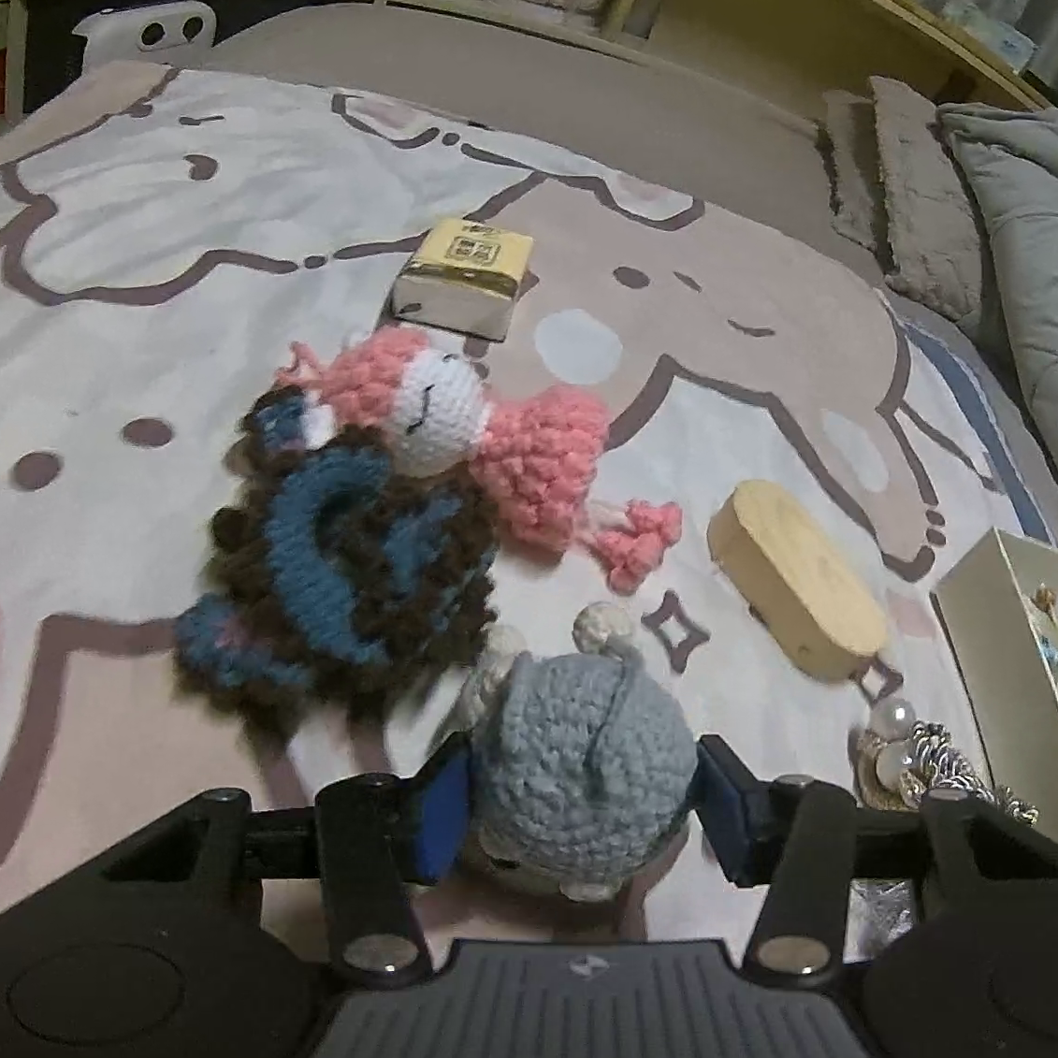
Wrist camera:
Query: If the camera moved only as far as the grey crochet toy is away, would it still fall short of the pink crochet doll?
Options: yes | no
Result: yes
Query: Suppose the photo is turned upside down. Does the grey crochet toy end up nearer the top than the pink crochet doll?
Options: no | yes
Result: yes
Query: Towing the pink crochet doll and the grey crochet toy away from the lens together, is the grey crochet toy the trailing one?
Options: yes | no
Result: yes
